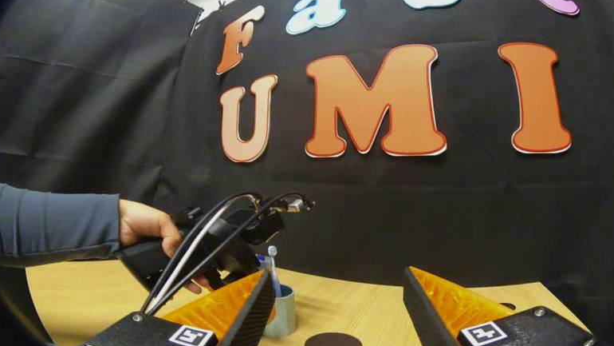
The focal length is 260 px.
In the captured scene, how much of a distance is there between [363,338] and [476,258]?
0.33 metres

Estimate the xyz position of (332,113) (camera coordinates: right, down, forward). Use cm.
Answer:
(6.3, -17.1, 63.5)

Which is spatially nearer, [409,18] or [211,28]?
[409,18]

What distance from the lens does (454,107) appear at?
0.46 meters

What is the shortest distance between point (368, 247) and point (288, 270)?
301 millimetres

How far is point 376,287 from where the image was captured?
1.990ft

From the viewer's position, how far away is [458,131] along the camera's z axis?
46.3 cm

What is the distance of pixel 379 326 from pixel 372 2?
36.23 inches

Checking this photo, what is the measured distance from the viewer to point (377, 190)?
588 mm

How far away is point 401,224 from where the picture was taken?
1.841 feet

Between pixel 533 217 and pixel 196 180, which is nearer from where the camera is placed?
pixel 533 217

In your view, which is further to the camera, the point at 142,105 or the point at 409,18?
the point at 142,105

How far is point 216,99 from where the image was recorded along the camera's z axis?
94.0 cm

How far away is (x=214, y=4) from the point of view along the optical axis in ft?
3.37

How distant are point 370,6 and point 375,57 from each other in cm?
20.9

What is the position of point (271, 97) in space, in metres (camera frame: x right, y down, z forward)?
(-0.114, -0.261, 0.756)

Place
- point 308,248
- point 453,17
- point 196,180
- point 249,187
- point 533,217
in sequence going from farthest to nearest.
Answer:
1. point 196,180
2. point 249,187
3. point 308,248
4. point 453,17
5. point 533,217

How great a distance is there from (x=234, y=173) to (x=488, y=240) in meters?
0.80

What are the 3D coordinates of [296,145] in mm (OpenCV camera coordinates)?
(-31, -88, 712)

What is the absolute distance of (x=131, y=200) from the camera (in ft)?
2.98

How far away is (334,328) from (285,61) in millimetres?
819

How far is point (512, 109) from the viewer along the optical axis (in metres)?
0.39

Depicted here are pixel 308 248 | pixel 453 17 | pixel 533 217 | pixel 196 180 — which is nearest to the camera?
pixel 533 217
